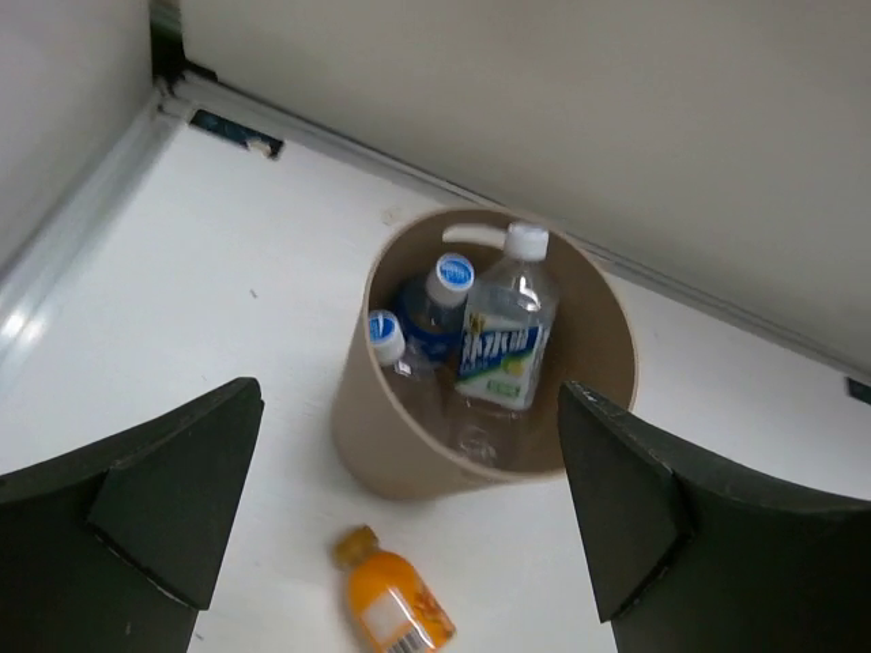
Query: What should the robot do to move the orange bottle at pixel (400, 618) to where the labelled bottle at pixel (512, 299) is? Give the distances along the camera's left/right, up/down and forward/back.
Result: right: 8.1 centimetres, then up: 24.9 centimetres, then back: 4.1 centimetres
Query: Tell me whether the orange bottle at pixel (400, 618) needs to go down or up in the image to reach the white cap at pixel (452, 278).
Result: up
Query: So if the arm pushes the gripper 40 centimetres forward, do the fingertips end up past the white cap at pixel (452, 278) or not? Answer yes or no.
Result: yes
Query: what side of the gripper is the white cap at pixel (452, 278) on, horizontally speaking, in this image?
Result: right
